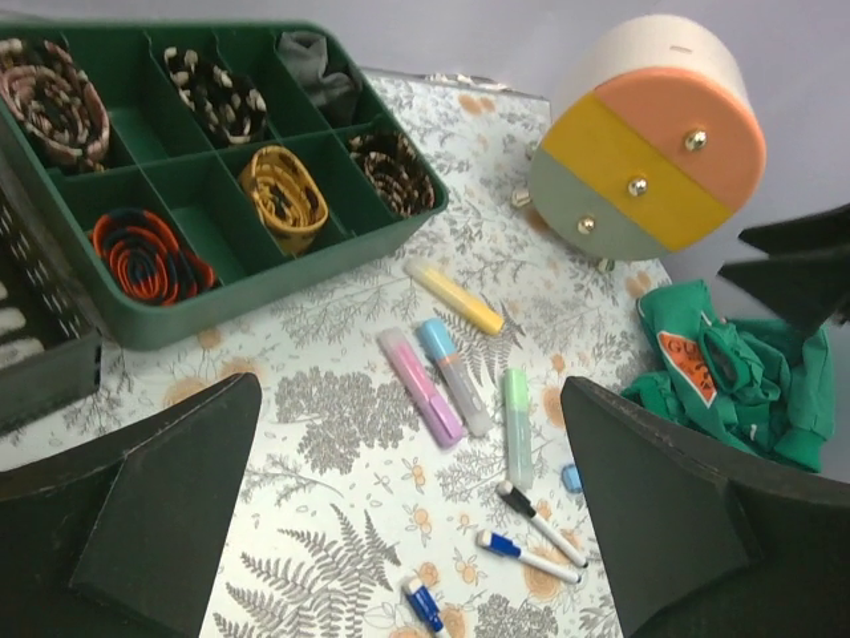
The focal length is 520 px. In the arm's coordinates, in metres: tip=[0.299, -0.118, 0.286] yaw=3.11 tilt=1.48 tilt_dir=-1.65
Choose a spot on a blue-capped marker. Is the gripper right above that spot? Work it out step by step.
Blue-capped marker: at (492, 541)
Going straight down, the gripper lands at: (215, 545)
Error right in the picture ≈ 0.217 m
Error up in the picture ≈ 0.024 m
Picture right, in the arm's axes = (cos(yaw), sin(yaw)) = (cos(3.11), sin(3.11)) = (-1.000, 0.032)
Picture up, in the arm's axes = (-sin(yaw), cos(yaw)) = (-0.032, -1.000)
Move = error right · picture right + error up · picture up = 0.217 · (-1.000, 0.032) + 0.024 · (-0.032, -1.000) = (-0.218, -0.017) m
Goal = tip + move = (0.299, -0.118) + (-0.218, -0.017) = (0.081, -0.135) m
Distance to move = √((-0.218)² + (-0.017)²) = 0.219 m
Lined up (within 0.02 m)? 0.219 ≥ 0.02, so no
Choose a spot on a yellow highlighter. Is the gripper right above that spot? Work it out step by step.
Yellow highlighter: at (426, 275)
Going straight down, the gripper lands at: (215, 545)
Error right in the picture ≈ 0.148 m
Error up in the picture ≈ 0.271 m
Picture right, in the arm's axes = (cos(yaw), sin(yaw)) = (cos(3.11), sin(3.11)) = (-1.000, 0.032)
Picture up, in the arm's axes = (-sin(yaw), cos(yaw)) = (-0.032, -1.000)
Move = error right · picture right + error up · picture up = 0.148 · (-1.000, 0.032) + 0.271 · (-0.032, -1.000) = (-0.157, -0.266) m
Goal = tip + move = (0.299, -0.118) + (-0.157, -0.266) = (0.142, -0.384) m
Distance to move = √((-0.157)² + (-0.266)²) = 0.309 m
Lined up (within 0.02 m)? 0.309 ≥ 0.02, so no
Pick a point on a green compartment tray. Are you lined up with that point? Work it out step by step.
Green compartment tray: at (166, 169)
Going straight down, the gripper lands at: (215, 545)
Error right in the picture ≈ -0.103 m
Error up in the picture ≈ 0.237 m
Picture right, in the arm's axes = (cos(yaw), sin(yaw)) = (cos(3.11), sin(3.11)) = (-1.000, 0.032)
Picture up, in the arm's axes = (-sin(yaw), cos(yaw)) = (-0.032, -1.000)
Move = error right · picture right + error up · picture up = -0.103 · (-1.000, 0.032) + 0.237 · (-0.032, -1.000) = (0.095, -0.240) m
Goal = tip + move = (0.299, -0.118) + (0.095, -0.240) = (0.394, -0.358) m
Distance to move = √(0.095² + (-0.240)²) = 0.258 m
Lined up (within 0.02 m)? 0.258 ≥ 0.02, so no
